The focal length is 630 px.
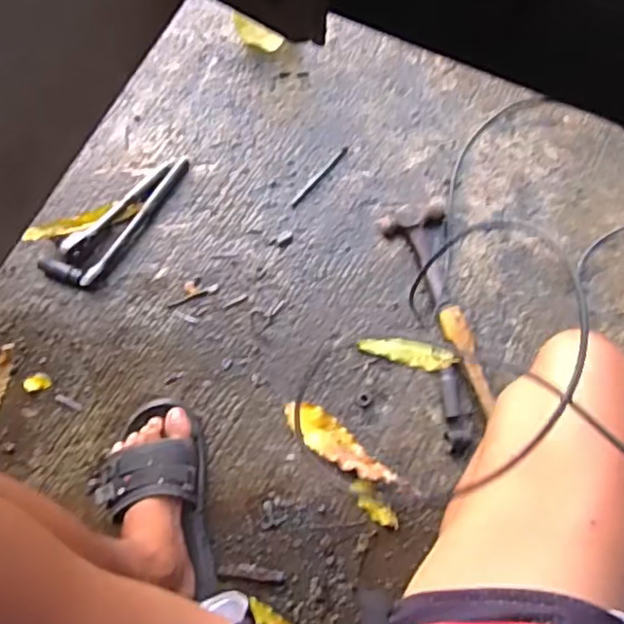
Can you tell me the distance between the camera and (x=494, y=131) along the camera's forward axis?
91.6 centimetres

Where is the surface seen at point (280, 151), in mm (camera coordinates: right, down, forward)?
(-46, -233, 910)

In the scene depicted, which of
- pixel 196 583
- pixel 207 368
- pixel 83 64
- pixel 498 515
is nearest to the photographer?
pixel 83 64

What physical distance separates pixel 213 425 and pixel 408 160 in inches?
18.17

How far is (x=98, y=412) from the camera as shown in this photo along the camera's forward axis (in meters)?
0.831

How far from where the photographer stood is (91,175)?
902 mm

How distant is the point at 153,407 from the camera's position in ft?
2.694

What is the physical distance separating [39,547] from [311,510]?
45.4 centimetres

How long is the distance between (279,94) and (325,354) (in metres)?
0.393

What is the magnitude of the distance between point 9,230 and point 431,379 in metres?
0.669

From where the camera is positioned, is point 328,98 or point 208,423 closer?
point 208,423

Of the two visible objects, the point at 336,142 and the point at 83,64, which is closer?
the point at 83,64

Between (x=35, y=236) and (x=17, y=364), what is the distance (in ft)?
0.569

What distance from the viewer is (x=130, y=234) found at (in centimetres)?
87.6

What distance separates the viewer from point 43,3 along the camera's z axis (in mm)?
190

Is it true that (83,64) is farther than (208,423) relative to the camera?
No

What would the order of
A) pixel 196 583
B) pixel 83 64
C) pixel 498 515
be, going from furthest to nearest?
pixel 196 583 > pixel 498 515 > pixel 83 64

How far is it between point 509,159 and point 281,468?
21.24 inches

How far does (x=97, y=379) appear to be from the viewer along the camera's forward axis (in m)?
0.838

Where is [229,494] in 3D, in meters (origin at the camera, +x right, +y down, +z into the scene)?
(-0.105, 0.234, 0.808)

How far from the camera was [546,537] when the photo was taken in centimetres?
50.6

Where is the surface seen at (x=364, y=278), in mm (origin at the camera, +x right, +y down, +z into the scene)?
(72, -46, 870)

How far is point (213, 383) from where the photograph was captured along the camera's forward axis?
843 millimetres
